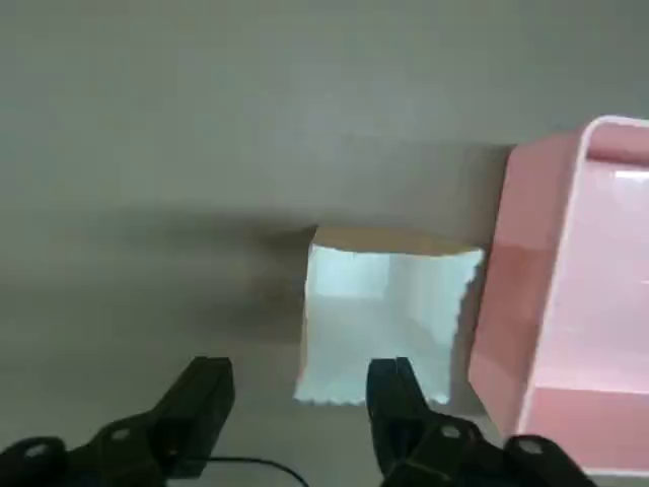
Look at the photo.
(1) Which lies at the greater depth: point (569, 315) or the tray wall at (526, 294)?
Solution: Point (569, 315).
